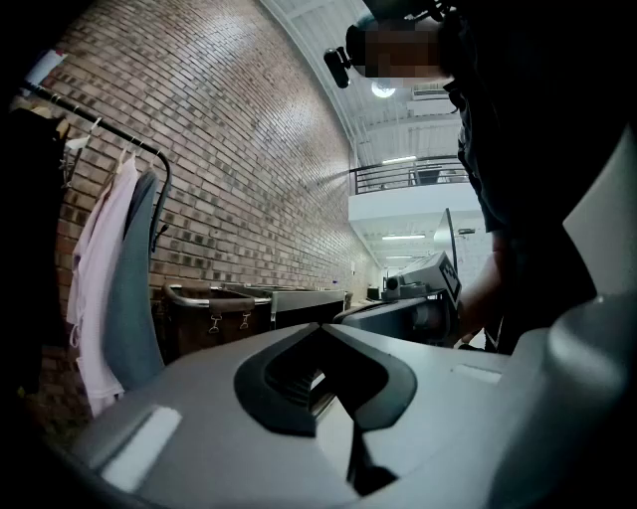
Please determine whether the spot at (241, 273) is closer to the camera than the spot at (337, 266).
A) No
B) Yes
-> B) Yes
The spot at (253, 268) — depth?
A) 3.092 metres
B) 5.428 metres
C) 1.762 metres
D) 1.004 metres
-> D) 1.004 metres
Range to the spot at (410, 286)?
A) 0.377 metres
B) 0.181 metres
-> B) 0.181 metres
